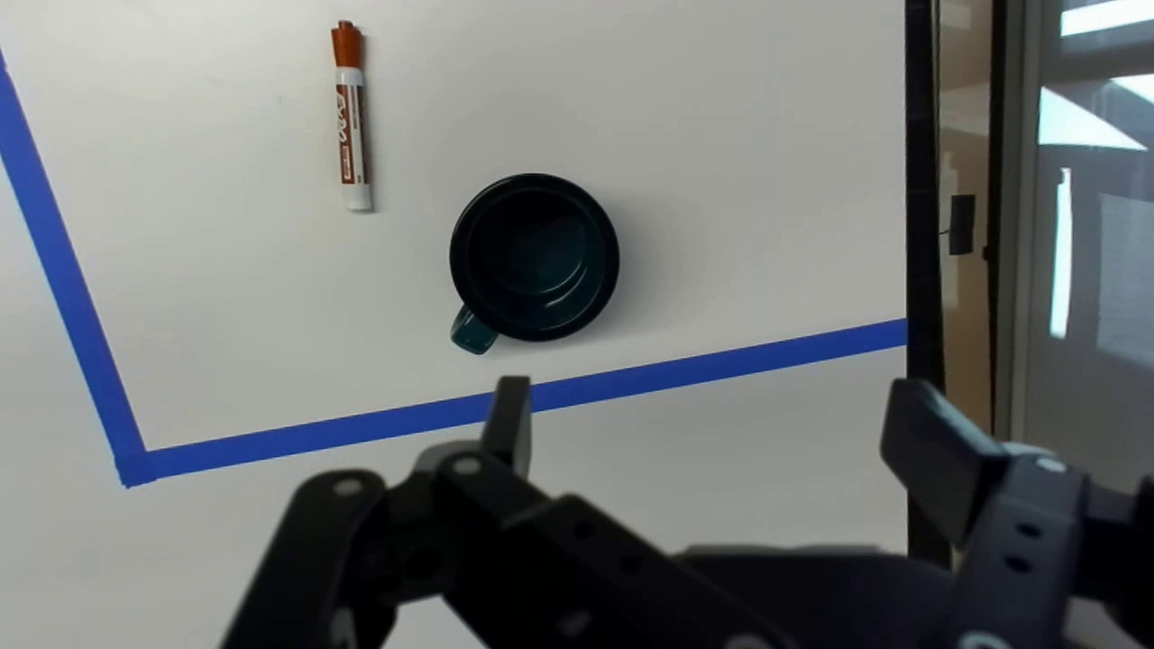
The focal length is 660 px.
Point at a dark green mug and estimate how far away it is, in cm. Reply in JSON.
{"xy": [534, 258], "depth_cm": 48.1}
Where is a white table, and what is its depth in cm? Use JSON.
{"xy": [766, 181], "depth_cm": 49.5}
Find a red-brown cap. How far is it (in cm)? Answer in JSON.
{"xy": [347, 45], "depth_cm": 42.7}
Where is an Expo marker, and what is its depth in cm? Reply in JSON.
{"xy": [352, 127], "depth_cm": 43.9}
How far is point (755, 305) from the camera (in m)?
0.523
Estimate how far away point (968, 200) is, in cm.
130.1
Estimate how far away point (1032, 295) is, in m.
1.292
